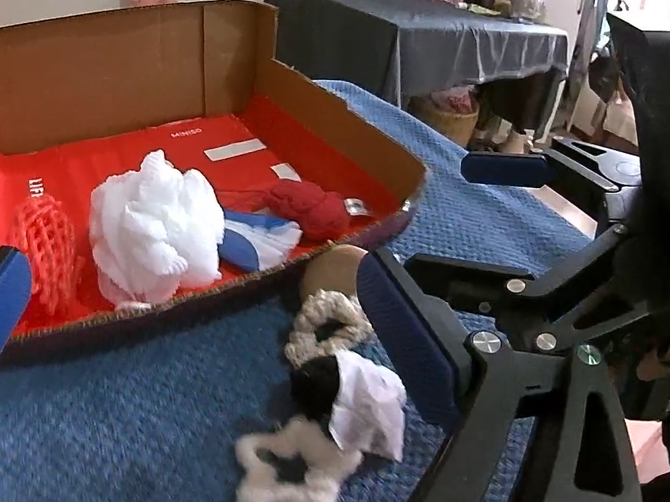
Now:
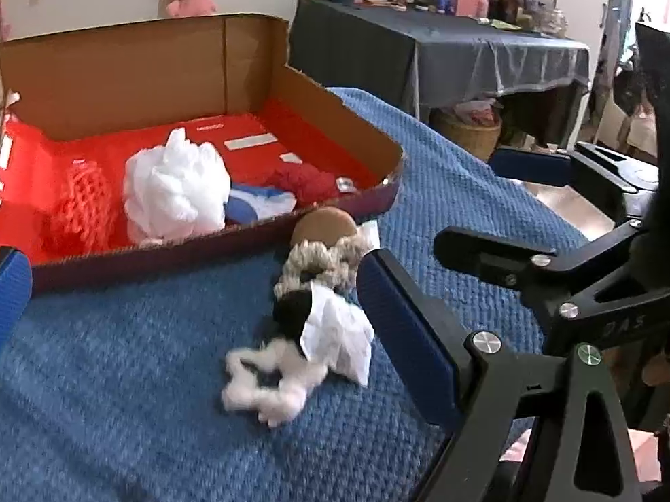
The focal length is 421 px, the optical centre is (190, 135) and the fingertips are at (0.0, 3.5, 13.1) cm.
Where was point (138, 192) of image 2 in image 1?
[108, 236]
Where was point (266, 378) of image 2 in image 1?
[288, 469]
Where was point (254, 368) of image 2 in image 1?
[272, 458]
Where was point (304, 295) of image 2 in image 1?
[329, 366]
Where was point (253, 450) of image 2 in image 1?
out of view
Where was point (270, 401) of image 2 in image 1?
[297, 500]
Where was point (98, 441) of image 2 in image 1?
out of view
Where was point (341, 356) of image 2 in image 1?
[376, 438]
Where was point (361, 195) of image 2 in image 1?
[380, 225]
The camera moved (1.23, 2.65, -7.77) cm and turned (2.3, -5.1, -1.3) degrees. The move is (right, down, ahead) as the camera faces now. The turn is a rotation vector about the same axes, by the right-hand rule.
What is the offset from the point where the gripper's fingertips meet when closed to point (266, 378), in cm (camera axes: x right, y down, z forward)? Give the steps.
Same point in image 1: (288, 469)
Lens distortion: too large to triangulate
Depth ≈ 22.8 cm
Right of the camera ≈ 4.7 cm
Down from the camera ≈ 15.2 cm
Offset = (right, down, depth) − fingertips = (4.7, 15.2, 22.8) − (0.0, 3.5, 13.1) = (4.7, 11.7, 9.7) cm
Would the fingertips close on that exact spot? no
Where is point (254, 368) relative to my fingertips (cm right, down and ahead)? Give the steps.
Same point in image 1: (272, 458)
Lens distortion: too large to triangulate
Depth ≈ 23.6 cm
Right of the camera ≈ 4.1 cm
Down from the camera ≈ 14.8 cm
Offset = (right, down, depth) − fingertips = (4.1, 14.8, 23.6) − (0.0, 3.5, 13.1) = (4.1, 11.3, 10.5) cm
Would the fingertips close on that exact spot? no
